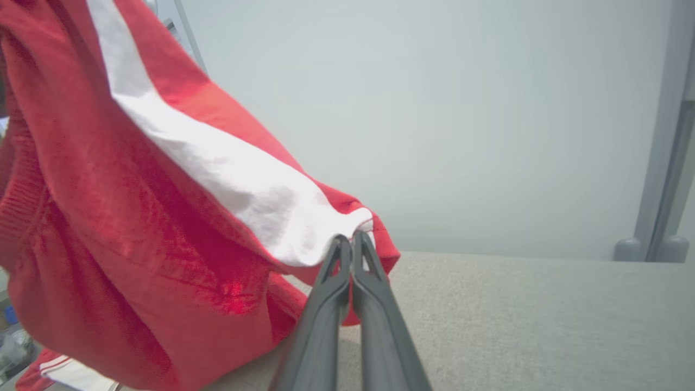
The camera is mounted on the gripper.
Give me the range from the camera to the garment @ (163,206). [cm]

14.4 cm

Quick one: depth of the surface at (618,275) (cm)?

27.7 cm

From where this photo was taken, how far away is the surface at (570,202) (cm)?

51.0 cm

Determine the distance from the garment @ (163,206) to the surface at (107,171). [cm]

2.9 cm

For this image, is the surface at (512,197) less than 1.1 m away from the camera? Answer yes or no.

Yes

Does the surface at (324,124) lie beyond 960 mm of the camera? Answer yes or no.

No

